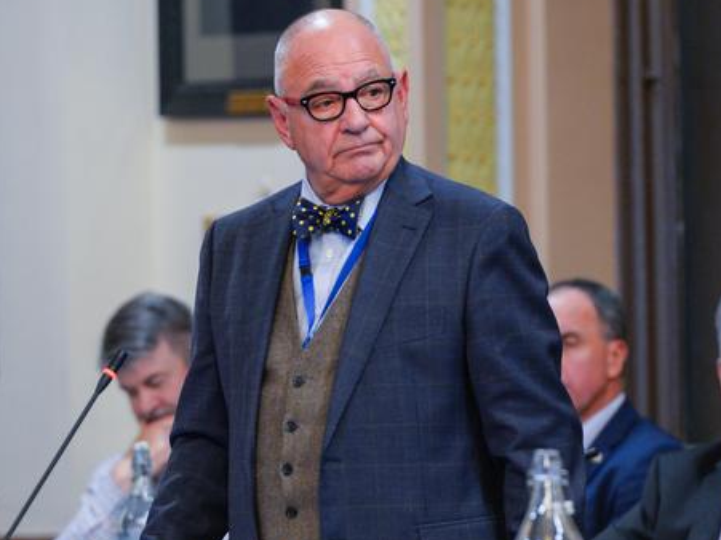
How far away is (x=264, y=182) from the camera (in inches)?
456

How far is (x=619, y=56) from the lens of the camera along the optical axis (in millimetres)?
10206

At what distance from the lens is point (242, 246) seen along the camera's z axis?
538 centimetres

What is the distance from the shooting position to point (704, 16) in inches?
405

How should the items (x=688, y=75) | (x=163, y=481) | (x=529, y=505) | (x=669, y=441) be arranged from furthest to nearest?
(x=688, y=75), (x=669, y=441), (x=163, y=481), (x=529, y=505)

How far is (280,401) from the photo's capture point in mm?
5040

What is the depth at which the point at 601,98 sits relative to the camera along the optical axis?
394 inches

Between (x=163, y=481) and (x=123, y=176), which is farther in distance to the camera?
(x=123, y=176)

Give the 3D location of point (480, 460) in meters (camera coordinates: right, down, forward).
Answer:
(0.16, 0.25, 4.89)

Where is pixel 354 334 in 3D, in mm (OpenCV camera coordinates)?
(-8, 86, 4910)

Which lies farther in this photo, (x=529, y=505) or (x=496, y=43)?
(x=496, y=43)

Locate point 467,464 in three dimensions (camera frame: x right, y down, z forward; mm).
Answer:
(141, 256, 4859)

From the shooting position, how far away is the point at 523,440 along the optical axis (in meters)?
4.72

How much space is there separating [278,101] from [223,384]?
1.41 feet

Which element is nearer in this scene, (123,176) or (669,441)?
(669,441)

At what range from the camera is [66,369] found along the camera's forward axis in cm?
1166

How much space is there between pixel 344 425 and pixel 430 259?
0.27 meters

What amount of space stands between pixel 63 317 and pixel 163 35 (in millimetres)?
963

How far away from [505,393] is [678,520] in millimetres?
2850

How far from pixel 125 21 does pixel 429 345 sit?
23.4 ft

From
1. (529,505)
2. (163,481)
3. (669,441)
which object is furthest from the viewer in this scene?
(669,441)

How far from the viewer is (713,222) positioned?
10.3 meters

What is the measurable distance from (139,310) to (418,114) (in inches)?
34.5
